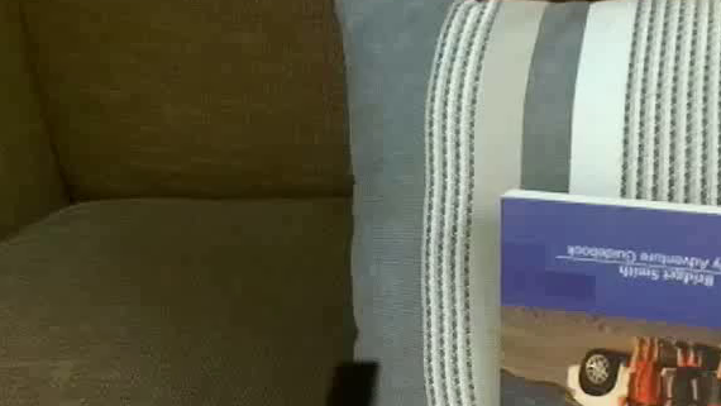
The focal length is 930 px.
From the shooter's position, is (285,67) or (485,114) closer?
(485,114)

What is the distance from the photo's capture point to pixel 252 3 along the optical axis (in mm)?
974

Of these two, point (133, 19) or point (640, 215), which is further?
point (133, 19)

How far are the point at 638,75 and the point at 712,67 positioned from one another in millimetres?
34

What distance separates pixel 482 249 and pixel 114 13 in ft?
2.25

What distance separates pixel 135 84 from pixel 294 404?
0.45 meters

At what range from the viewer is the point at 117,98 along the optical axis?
1057mm

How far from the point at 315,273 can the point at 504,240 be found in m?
0.49

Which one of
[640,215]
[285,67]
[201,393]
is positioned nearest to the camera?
[640,215]

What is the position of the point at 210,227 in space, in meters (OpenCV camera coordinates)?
(-0.157, 0.027, 1.004)

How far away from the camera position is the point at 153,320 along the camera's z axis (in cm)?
86.1

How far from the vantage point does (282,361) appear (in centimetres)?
80.0

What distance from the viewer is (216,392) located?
78.1 centimetres

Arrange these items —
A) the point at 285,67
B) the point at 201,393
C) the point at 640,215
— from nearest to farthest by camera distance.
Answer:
the point at 640,215 → the point at 201,393 → the point at 285,67

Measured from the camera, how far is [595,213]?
1.320 feet

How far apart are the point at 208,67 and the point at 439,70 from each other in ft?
1.89

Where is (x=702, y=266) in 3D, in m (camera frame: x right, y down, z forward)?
(0.147, 0.027, 0.387)

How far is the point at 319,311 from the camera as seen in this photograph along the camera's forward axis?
85.0cm

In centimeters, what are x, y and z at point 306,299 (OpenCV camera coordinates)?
(-4.9, 9.1, 87.0)

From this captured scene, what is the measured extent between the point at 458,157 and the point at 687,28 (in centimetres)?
12.4

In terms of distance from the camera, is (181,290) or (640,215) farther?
(181,290)

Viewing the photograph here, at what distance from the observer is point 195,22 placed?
1.00m

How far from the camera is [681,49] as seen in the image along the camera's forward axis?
0.43 m
